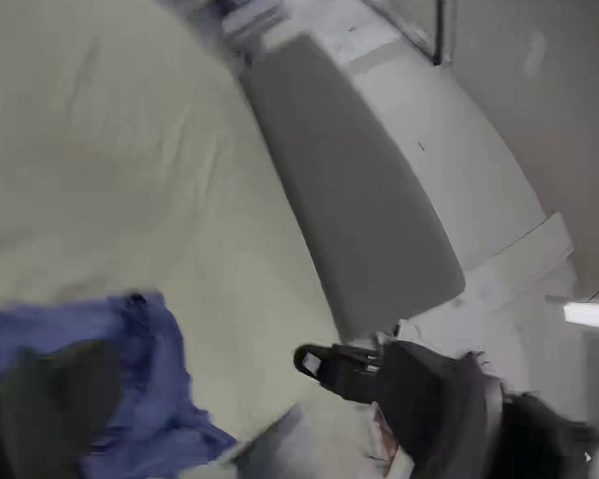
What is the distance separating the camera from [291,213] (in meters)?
1.045

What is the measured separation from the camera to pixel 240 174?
777mm

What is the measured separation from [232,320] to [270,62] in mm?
1309

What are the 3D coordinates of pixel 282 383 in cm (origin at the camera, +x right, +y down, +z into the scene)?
(-2.6, 30.4, 49.6)

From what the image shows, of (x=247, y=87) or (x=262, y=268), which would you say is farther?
(x=247, y=87)

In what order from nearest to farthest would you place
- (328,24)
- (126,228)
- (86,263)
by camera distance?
(86,263), (126,228), (328,24)

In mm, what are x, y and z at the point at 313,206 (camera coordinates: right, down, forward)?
(55, -129, 1008)

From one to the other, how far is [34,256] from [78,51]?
0.411 metres

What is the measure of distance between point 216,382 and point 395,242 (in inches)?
29.06

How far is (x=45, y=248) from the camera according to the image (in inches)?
6.90

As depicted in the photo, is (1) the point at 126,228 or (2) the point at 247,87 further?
(2) the point at 247,87

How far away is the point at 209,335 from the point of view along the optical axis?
0.373m

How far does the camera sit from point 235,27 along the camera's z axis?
4.873 metres

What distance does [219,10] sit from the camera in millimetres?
4891

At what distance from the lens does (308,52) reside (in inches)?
42.96

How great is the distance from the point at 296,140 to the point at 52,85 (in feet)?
3.096

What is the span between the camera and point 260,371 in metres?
0.448

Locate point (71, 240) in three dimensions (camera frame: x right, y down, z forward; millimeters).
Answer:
(-249, 6, 211)

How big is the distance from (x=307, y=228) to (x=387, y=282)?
0.364 metres

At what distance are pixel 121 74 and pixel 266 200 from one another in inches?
24.24

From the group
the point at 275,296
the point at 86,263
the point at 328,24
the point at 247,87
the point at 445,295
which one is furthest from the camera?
the point at 328,24

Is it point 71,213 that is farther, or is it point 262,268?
point 262,268

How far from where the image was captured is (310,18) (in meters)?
5.543
